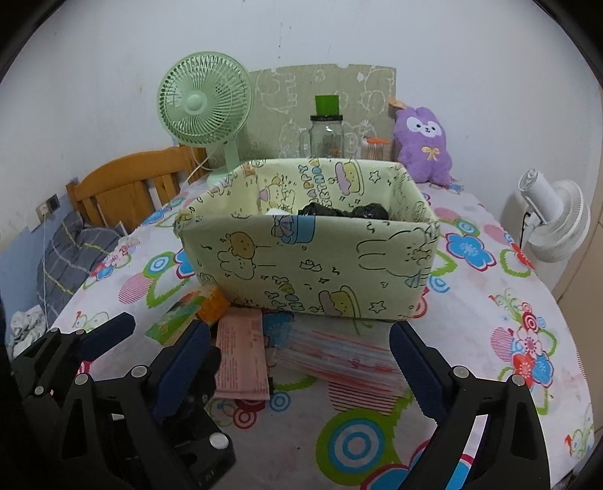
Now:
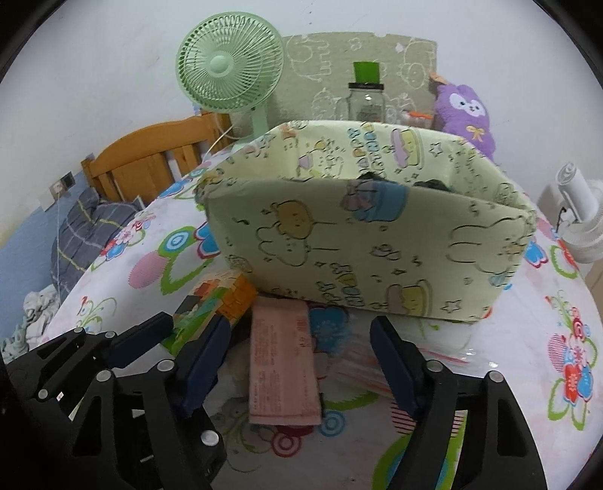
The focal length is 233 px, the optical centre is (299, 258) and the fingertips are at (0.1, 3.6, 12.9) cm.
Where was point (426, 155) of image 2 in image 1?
[366, 182]
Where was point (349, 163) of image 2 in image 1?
[301, 194]
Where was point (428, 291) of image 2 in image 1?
[352, 294]
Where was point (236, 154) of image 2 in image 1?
[205, 193]
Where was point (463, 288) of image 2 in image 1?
[382, 291]
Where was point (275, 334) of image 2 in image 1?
[235, 333]
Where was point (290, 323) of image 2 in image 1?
[246, 324]
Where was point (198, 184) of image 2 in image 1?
[176, 220]
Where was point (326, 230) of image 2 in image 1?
[264, 252]
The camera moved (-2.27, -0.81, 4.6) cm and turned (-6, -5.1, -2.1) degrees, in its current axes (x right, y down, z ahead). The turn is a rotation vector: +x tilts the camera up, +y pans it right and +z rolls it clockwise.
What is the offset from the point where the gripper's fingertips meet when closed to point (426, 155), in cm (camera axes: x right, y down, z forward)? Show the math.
Same point in image 1: (366, 182)
Lens distortion: too large to triangulate
Depth: about 19.0 cm
Right of the camera: about 12.7 cm
Down from the camera: about -10.3 cm
Offset = (right, down, depth) - fingertips = (12.7, -10.3, 19.0) - (0.1, 3.6, 12.9) = (12.6, -13.9, 6.1) cm
If I closed now, would that point be between the fingertips? no
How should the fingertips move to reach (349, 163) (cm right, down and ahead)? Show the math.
Same point in image 1: (301, 194)
Lens distortion: too large to triangulate
Depth: about 22.3 cm
Right of the camera: about 5.2 cm
Down from the camera: about -9.9 cm
Offset = (right, down, depth) - fingertips = (5.2, -9.9, 22.3) - (0.1, 3.6, 12.9) = (5.1, -13.5, 9.4) cm
If I closed now, would that point be between the fingertips? no
